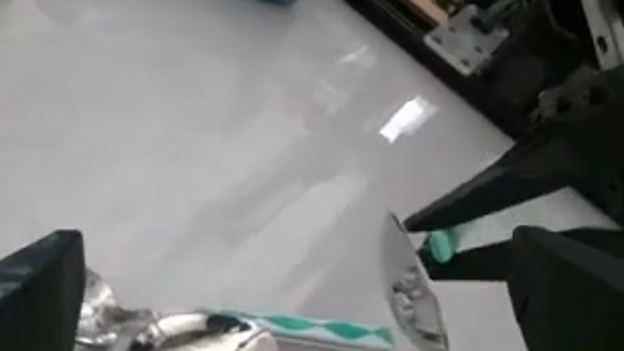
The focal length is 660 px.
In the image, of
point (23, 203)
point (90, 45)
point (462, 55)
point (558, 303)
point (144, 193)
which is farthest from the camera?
point (462, 55)

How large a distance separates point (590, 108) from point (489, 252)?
5.5cm

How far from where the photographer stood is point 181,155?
1.081 feet

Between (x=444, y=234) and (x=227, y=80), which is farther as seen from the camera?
(x=227, y=80)

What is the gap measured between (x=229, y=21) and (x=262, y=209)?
0.586 feet

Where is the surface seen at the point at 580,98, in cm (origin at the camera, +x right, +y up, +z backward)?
(8.5, 2.5, -22.2)

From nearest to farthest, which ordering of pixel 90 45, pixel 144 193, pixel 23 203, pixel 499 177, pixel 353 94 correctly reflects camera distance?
pixel 499 177
pixel 23 203
pixel 144 193
pixel 90 45
pixel 353 94

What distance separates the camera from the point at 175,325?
0.238m

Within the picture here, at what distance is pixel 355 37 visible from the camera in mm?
554

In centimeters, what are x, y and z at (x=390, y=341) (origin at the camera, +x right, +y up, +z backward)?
(3.4, -7.4, -30.5)

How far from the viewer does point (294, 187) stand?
36.5 centimetres

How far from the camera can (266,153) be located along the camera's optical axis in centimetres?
37.2

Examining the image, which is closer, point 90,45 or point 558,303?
point 558,303

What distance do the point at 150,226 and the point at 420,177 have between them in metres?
0.218

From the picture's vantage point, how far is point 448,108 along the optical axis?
55.2 centimetres

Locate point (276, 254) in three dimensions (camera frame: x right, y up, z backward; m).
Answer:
(-0.018, -0.038, -0.318)

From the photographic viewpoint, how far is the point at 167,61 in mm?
381

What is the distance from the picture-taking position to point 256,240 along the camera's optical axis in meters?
0.317

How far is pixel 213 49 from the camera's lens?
41.9 cm

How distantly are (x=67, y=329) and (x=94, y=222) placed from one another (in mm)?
181

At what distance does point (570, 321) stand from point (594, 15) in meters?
0.162

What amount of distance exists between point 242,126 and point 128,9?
0.354 feet

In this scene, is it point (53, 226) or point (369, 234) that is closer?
point (53, 226)
